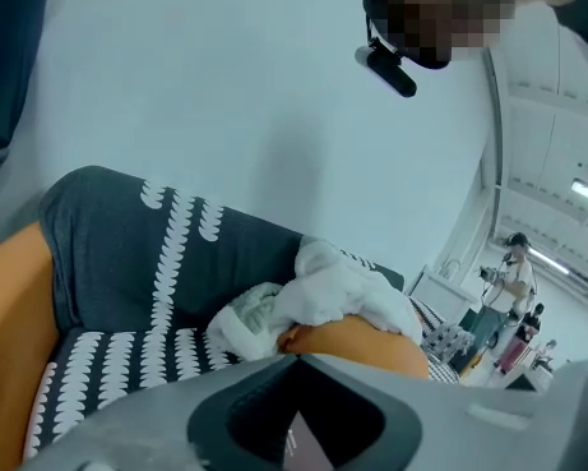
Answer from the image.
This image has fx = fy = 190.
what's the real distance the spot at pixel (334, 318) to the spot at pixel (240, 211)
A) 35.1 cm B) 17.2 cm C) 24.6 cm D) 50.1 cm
A
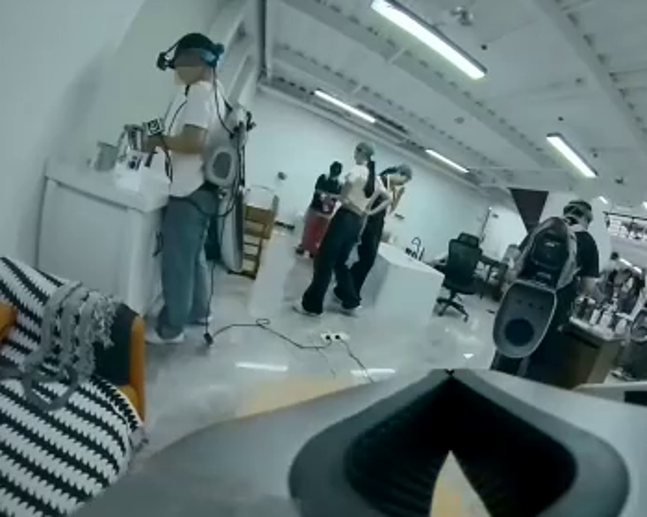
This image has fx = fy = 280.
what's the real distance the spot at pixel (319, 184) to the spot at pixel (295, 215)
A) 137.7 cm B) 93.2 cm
A
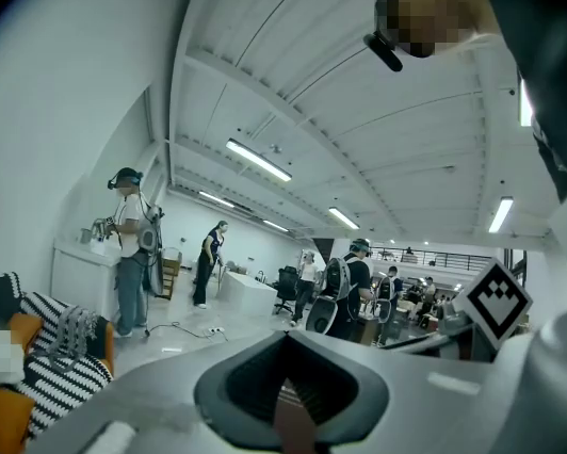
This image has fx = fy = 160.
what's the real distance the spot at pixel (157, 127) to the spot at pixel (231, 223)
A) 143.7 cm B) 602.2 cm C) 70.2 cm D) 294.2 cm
D
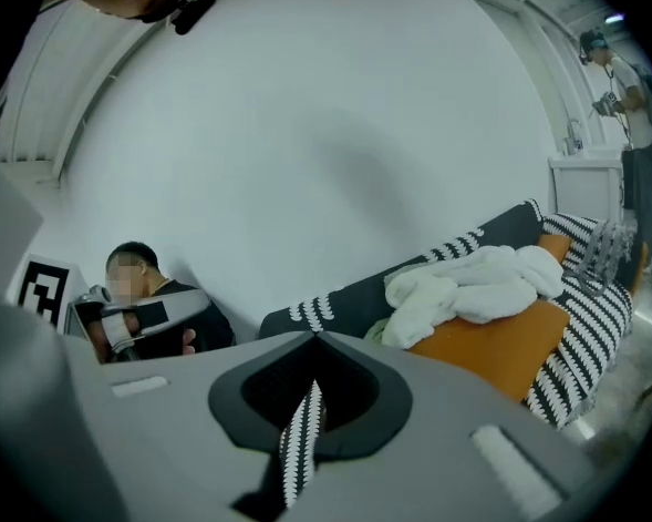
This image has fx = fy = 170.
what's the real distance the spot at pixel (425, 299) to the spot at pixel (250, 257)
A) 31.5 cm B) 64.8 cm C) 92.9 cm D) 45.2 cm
B
